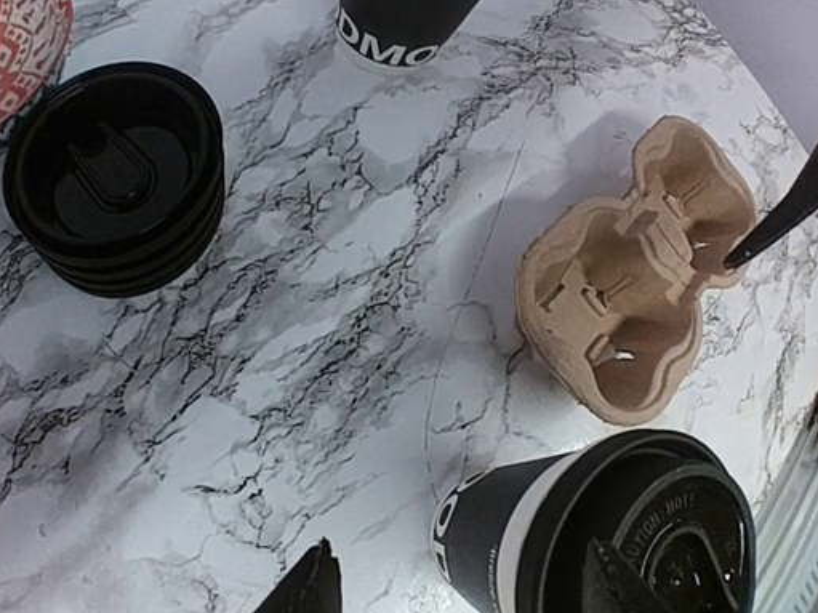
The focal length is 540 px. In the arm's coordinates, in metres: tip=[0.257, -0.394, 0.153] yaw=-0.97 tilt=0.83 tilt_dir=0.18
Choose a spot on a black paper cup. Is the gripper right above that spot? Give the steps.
Black paper cup: at (513, 532)
Spot straight below the gripper: (330, 507)
Offset right in the image ≈ 0.034 m
Offset up in the image ≈ 0.001 m
Image right, in the arm's axes = (cos(yaw), sin(yaw)) = (cos(-0.97), sin(-0.97)) = (0.565, -0.825)
Image up, in the arm's axes = (-sin(yaw), cos(yaw)) = (0.825, 0.565)
Move = offset right × image right + offset up × image up = 0.034 × (0.565, -0.825) + 0.001 × (0.825, 0.565) = (0.020, -0.027) m
Target = tip + move = (0.257, -0.394) + (0.020, -0.027) = (0.277, -0.421) m
Distance to move = √(0.020² + (-0.027)²) = 0.034 m
Lined up (within 0.02 m)? 0.034 ≥ 0.02, so no
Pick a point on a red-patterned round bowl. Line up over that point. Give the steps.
Red-patterned round bowl: at (24, 28)
Spot straight below the gripper: (330, 507)
Offset right in the image ≈ -0.186 m
Offset up in the image ≈ 0.213 m
Image right, in the arm's axes = (cos(yaw), sin(yaw)) = (cos(-0.97), sin(-0.97)) = (0.565, -0.825)
Image up, in the arm's axes = (-sin(yaw), cos(yaw)) = (0.825, 0.565)
Move = offset right × image right + offset up × image up = -0.186 × (0.565, -0.825) + 0.213 × (0.825, 0.565) = (0.071, 0.274) m
Target = tip + move = (0.257, -0.394) + (0.071, 0.274) = (0.328, -0.120) m
Distance to move = √(0.071² + 0.274²) = 0.283 m
Already lined up (within 0.02 m)? 0.283 ≥ 0.02, so no
